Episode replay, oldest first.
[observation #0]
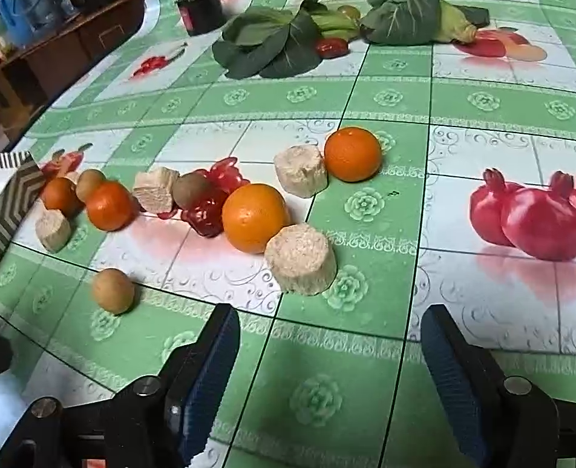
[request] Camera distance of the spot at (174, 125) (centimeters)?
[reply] 29.6 cm.
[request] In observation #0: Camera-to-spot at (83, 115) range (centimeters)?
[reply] 37.9 cm.
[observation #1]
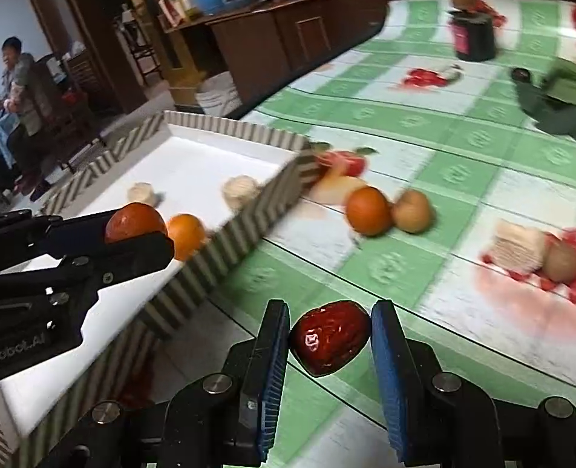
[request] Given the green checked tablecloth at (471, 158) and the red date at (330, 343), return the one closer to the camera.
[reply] The red date.
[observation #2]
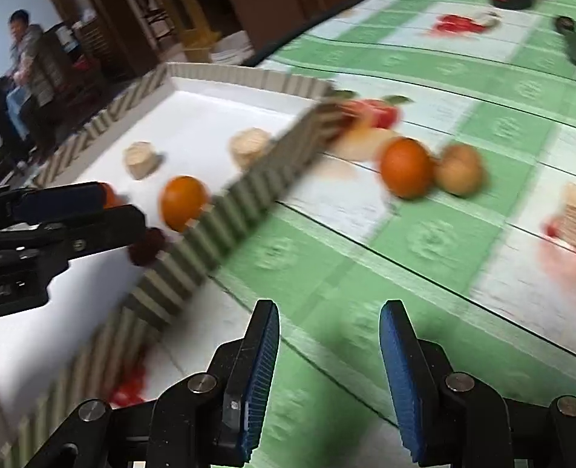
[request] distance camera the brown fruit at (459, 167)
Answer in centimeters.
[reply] 16.4 cm.
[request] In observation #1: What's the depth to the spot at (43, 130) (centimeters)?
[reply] 251.1 cm.
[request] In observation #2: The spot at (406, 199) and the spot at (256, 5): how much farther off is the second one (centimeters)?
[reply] 119.1 cm.
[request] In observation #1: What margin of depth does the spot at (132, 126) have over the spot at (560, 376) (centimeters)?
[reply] 288.1 cm.
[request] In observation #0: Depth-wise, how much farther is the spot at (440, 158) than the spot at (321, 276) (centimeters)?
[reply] 3.9 cm.
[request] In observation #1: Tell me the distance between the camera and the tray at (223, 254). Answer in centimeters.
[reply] 24.5 cm.
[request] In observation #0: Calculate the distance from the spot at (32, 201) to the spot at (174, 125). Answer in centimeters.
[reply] 15.6 cm.
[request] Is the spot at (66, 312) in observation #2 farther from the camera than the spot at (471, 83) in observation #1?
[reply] No.
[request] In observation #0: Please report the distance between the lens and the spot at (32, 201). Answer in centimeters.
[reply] 28.9 cm.
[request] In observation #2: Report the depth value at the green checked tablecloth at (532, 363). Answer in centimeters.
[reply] 11.6 cm.
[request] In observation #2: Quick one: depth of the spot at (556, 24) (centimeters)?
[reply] 24.4 cm.
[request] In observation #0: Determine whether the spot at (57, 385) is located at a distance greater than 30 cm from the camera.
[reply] No.
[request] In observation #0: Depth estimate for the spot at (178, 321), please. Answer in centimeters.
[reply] 17.8 cm.
